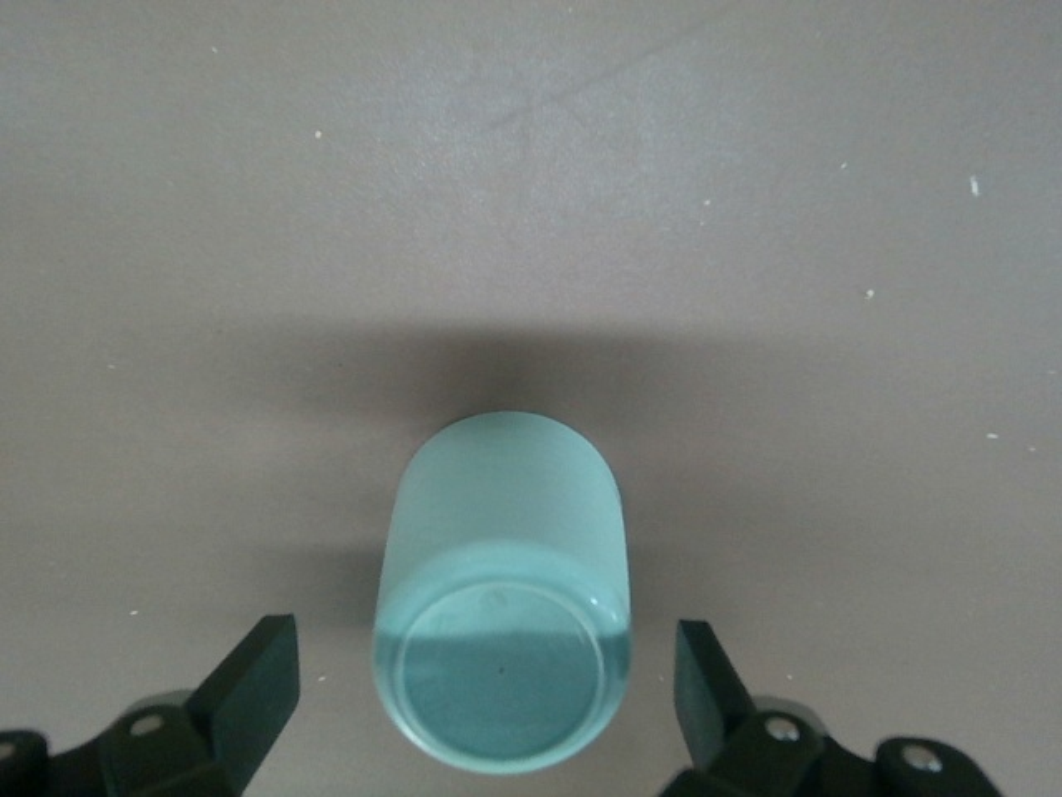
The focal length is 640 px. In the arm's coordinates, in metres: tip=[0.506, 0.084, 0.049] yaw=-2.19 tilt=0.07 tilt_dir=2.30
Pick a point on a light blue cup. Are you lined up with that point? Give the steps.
Light blue cup: pixel (503, 631)
Where the gripper would land: (492, 634)
Offset right in the picture: about 0.004 m
Offset up in the picture: about 0.019 m
Picture right, in the arm's axes = (cos(yaw), sin(yaw)) = (cos(-2.19), sin(-2.19)) = (-0.580, -0.814)
Picture up, in the arm's axes = (-sin(yaw), cos(yaw)) = (0.814, -0.580)
Move = offset right * picture right + offset up * picture up = 0.004 * (-0.580, -0.814) + 0.019 * (0.814, -0.580) = (0.013, -0.014) m
New position = tip + move = (0.506, 0.084) + (0.013, -0.014) = (0.519, 0.070) m
Length of the move = sqrt(0.013^2 + (-0.014)^2) = 0.019 m
Lined up (within 0.02 m)? 0.019 < 0.02, so yes
